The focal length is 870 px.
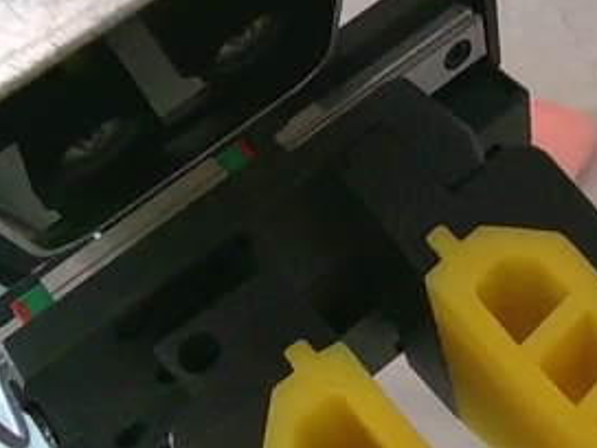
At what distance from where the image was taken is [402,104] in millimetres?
128

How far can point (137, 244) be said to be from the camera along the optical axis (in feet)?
0.41

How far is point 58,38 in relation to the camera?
65 millimetres

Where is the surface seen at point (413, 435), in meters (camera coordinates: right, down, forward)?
(0.015, 0.027, 0.108)

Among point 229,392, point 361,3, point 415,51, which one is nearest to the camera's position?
point 229,392

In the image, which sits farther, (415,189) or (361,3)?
(361,3)

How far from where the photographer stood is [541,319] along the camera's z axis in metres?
0.12

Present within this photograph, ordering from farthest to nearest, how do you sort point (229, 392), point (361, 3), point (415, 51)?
point (361, 3), point (415, 51), point (229, 392)

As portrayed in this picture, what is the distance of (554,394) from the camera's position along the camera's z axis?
108 millimetres

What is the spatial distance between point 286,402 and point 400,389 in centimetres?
30.4

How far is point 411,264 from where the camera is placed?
117mm

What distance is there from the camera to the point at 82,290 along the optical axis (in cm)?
12.5

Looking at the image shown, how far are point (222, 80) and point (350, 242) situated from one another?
0.133 feet

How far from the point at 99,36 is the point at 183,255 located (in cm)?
6.0

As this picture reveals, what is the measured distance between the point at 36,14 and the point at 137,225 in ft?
0.22

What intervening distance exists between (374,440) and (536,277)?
3.1 centimetres

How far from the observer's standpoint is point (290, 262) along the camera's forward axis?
130mm

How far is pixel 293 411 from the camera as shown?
11.0cm

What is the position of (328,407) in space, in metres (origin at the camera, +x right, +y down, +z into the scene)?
(0.004, 0.023, 0.110)

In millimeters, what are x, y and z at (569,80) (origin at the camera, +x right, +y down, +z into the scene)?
(139, -74, 431)

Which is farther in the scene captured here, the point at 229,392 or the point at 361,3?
the point at 361,3
